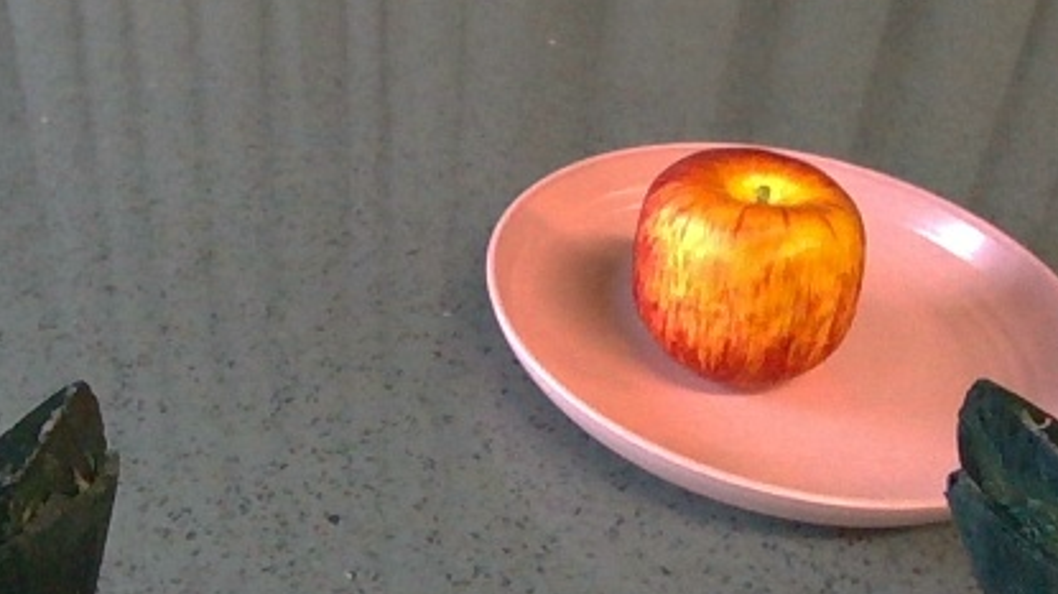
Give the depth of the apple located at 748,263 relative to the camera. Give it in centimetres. 29.1
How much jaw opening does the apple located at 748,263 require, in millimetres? 67
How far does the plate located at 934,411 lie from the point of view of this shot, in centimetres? 32.0
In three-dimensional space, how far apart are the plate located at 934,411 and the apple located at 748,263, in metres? 0.089
